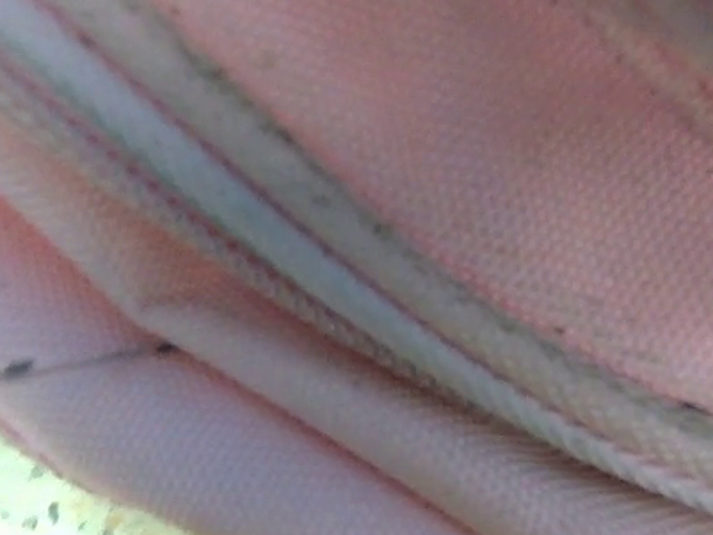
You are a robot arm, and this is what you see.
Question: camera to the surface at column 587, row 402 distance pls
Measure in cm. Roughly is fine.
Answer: ~5 cm

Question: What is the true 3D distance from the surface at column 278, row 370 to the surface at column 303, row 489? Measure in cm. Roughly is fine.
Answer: ~1 cm

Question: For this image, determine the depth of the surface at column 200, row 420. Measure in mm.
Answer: ~57 mm

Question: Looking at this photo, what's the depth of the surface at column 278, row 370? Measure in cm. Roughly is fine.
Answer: ~6 cm

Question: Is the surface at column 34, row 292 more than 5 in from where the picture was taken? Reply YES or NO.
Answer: NO

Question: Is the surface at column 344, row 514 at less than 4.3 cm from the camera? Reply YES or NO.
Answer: NO

